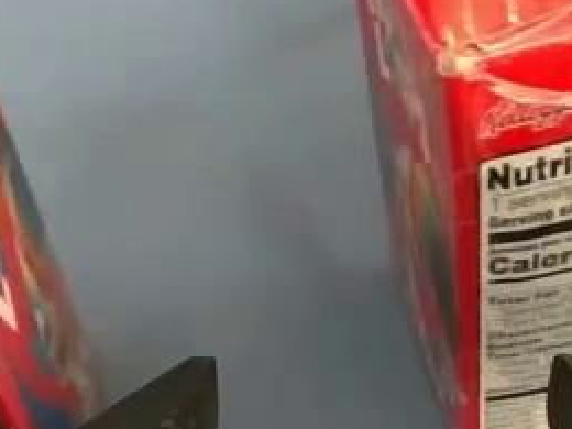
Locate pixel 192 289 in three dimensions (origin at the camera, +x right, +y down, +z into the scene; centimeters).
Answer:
(-2.7, 2.2, 21.1)

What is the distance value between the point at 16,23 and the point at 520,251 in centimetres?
26.5

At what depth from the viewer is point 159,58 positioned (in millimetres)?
288

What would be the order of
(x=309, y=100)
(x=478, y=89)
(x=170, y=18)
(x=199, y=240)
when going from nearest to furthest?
(x=478, y=89), (x=199, y=240), (x=309, y=100), (x=170, y=18)

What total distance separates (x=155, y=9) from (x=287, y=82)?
2.94 inches

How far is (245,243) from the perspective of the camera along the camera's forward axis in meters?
0.222

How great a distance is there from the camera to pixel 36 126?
26.4 cm

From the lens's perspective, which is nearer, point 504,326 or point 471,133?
point 471,133

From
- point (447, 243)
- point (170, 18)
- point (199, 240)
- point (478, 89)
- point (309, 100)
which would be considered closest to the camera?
point (478, 89)

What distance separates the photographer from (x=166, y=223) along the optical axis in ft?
0.752

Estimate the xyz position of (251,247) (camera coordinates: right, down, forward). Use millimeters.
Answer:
(-10, 10, 221)

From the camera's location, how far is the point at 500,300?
0.365ft

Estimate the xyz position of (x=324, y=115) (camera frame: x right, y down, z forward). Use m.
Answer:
(0.014, -0.035, 0.262)

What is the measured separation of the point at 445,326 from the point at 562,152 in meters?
0.049

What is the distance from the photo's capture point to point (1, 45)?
29.9cm

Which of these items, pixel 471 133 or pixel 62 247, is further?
pixel 62 247

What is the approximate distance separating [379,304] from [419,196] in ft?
0.278

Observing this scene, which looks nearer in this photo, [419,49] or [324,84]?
[419,49]

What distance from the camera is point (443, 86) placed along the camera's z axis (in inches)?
3.35

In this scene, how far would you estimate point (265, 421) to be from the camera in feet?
0.594

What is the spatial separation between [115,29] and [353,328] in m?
0.173

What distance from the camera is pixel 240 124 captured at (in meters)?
0.260
